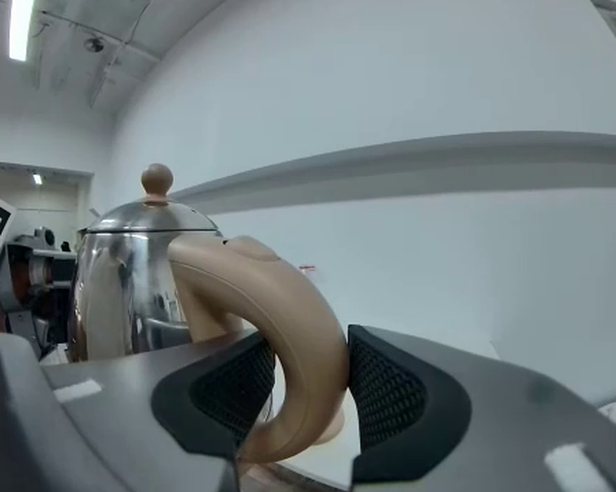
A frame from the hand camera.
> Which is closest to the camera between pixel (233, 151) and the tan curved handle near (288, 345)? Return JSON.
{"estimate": "tan curved handle near (288, 345)"}
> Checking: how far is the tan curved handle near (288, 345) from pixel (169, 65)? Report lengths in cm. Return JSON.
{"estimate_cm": 206.0}
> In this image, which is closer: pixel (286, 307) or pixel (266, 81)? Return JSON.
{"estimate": "pixel (286, 307)"}
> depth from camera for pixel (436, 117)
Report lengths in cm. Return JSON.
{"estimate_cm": 43.3}
